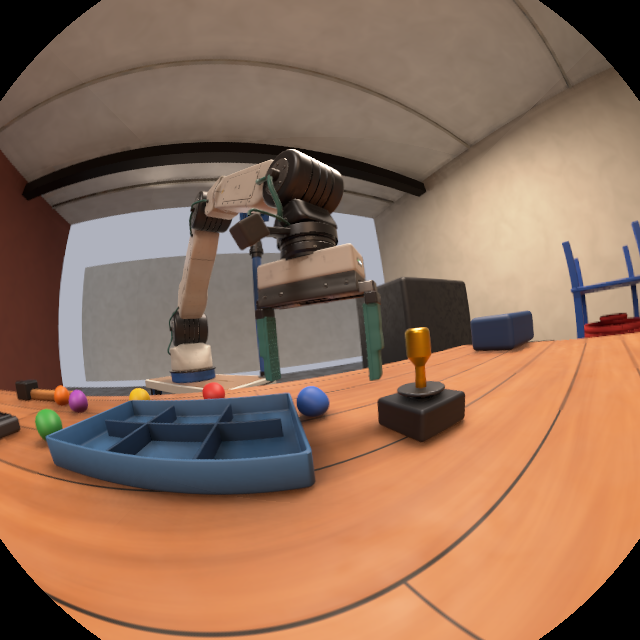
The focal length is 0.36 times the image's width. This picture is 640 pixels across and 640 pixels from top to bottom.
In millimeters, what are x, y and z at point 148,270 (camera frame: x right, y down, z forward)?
(-5719, -1651, 6208)

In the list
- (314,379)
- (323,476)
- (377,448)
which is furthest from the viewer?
(314,379)

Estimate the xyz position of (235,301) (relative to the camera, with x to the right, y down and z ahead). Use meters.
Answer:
(-2.762, -0.605, 7.280)

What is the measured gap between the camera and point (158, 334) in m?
6.208

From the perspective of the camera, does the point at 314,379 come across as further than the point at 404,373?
Yes

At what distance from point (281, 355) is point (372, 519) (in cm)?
778.7

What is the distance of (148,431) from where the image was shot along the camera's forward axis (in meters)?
0.159

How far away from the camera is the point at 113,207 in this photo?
8.560 ft

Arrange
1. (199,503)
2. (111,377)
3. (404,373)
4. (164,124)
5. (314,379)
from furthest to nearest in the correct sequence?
(111,377) → (164,124) → (314,379) → (404,373) → (199,503)

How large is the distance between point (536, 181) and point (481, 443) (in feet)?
11.126

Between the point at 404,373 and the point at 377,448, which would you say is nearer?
the point at 377,448

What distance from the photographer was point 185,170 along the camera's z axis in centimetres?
248.8

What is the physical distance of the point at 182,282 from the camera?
658mm

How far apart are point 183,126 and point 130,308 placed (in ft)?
21.310

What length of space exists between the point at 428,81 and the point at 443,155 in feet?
4.830

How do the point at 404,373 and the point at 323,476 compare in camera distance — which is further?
the point at 404,373

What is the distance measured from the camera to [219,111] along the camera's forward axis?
5.468 ft

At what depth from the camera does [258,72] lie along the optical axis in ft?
4.163

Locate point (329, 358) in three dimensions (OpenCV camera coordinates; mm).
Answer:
(341, 1383, 8309)

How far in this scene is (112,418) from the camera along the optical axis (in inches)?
6.84

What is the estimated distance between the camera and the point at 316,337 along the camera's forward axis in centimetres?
820.6

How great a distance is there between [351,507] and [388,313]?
167.3 cm

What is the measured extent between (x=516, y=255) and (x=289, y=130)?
3.222 metres
